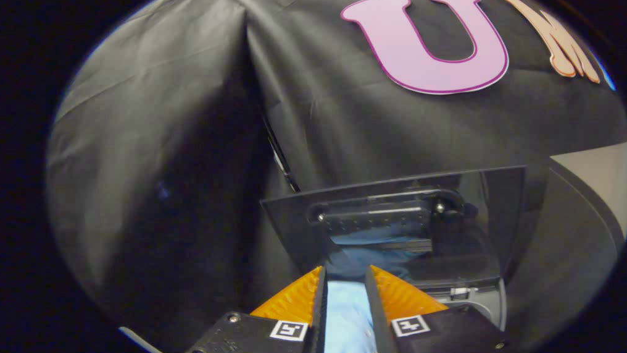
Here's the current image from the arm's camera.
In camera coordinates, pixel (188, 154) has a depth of 28.9 centimeters.
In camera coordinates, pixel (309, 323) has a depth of 7.0 centimeters.
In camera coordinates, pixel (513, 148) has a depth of 22.4 centimeters.
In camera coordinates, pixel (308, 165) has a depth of 43.5 centimeters.
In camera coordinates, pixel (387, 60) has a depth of 28.7 centimeters.
